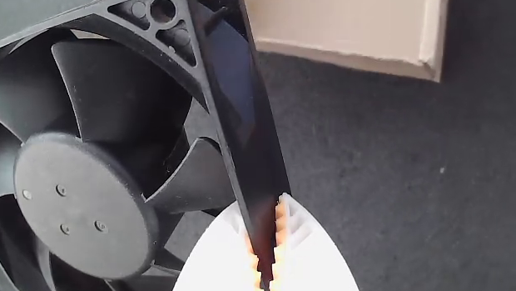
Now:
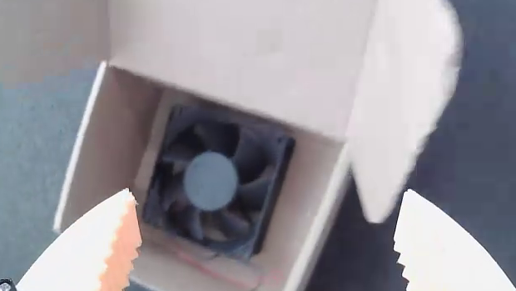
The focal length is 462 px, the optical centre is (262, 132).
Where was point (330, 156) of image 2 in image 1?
out of view
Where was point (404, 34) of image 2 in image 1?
out of view
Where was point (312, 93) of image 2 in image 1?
out of view
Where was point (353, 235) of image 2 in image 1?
out of view
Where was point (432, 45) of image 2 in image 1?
out of view
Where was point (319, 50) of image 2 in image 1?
out of view
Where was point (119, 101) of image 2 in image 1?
out of view
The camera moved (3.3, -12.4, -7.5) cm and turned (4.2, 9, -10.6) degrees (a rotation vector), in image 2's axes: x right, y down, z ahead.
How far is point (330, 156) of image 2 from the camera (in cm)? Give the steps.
Same point in image 1: out of view, so can't triangulate
Estimated depth ~ 33.5 cm
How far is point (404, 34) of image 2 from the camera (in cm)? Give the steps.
Same point in image 1: out of view, so can't triangulate
Estimated depth ~ 17.2 cm
